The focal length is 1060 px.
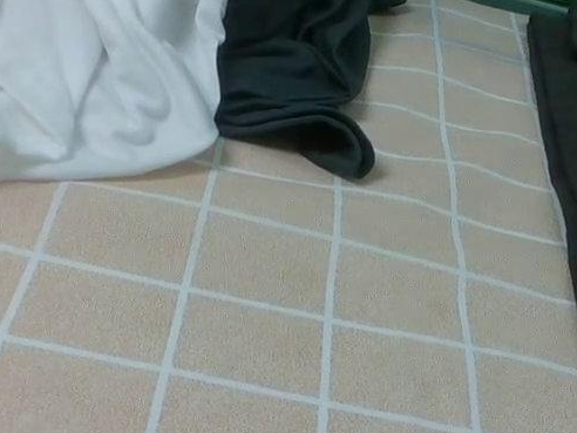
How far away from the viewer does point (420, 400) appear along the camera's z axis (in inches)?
12.65

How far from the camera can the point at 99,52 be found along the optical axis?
413mm

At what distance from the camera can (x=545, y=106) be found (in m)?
0.511

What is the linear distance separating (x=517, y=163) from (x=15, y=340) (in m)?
0.243

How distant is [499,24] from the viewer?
1.917 ft

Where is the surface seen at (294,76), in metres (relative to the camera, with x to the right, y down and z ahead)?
(0.003, -0.060, 0.459)

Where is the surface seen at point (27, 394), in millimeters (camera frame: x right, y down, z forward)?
(-71, 49, 290)

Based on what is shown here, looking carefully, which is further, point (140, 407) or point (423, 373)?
point (423, 373)

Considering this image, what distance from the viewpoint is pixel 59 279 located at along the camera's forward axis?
0.330m

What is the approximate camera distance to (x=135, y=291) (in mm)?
334

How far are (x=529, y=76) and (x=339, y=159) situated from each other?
0.168 meters

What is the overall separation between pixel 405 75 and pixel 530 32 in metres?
0.114

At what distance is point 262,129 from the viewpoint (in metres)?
0.420

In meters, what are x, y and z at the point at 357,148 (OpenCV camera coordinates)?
(0.027, -0.026, 0.412)

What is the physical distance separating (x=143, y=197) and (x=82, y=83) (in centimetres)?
5.9

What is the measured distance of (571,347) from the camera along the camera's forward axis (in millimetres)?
360

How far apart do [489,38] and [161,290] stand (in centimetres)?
29.7

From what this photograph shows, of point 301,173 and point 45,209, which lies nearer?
point 45,209

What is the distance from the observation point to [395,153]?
44.1 cm

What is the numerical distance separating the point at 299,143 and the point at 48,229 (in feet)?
0.387

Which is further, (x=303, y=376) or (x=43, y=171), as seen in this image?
(x=43, y=171)

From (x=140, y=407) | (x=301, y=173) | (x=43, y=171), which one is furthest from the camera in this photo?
(x=301, y=173)

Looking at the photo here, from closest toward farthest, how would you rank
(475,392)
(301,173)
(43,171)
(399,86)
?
(475,392) < (43,171) < (301,173) < (399,86)
